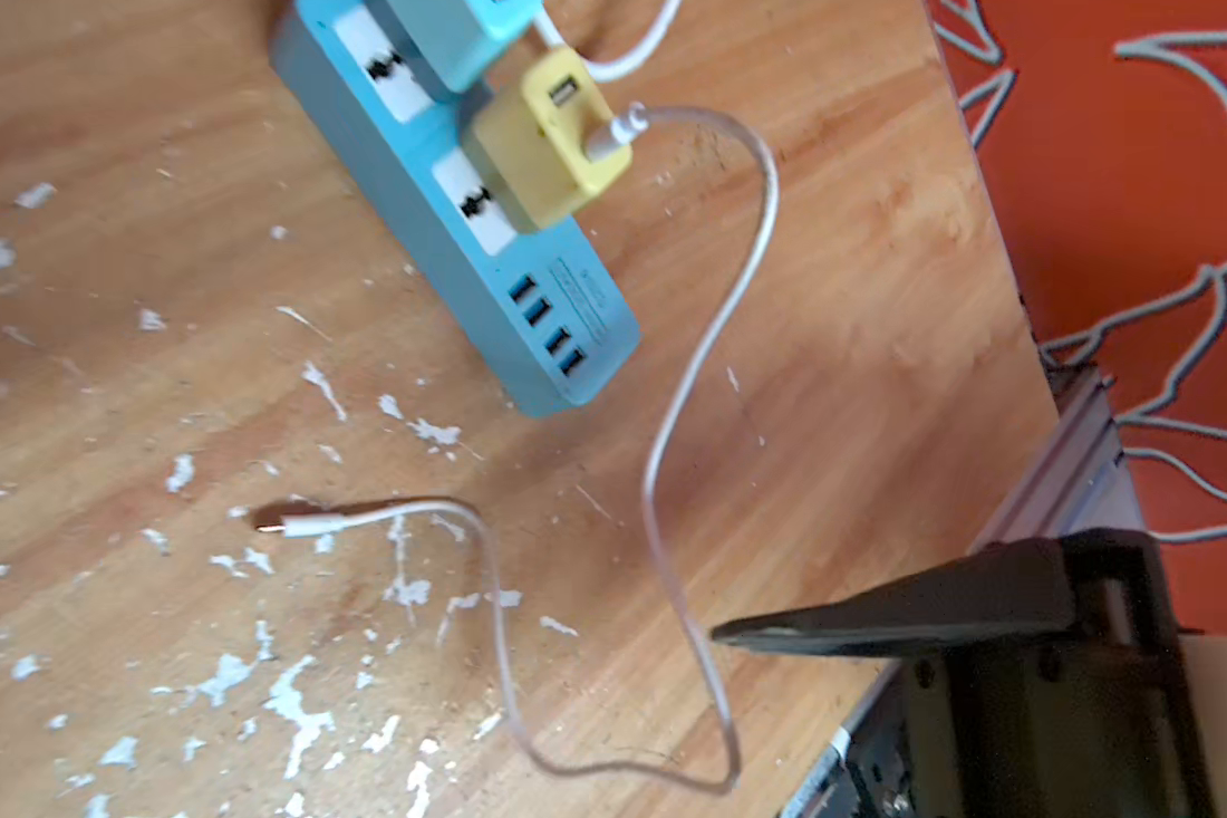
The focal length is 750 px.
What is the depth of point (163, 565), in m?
0.229
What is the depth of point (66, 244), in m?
0.220
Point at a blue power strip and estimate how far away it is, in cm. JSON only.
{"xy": [529, 291], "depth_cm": 27.1}
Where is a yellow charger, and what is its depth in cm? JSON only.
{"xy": [529, 134], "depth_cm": 23.3}
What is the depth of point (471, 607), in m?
0.284
